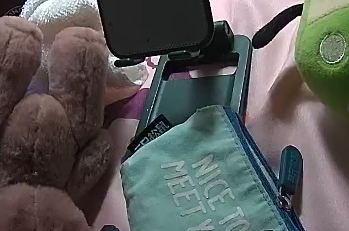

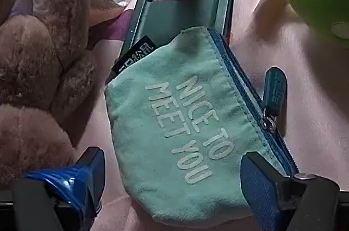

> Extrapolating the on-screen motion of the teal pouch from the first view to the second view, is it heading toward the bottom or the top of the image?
The top.
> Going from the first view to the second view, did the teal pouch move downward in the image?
No.
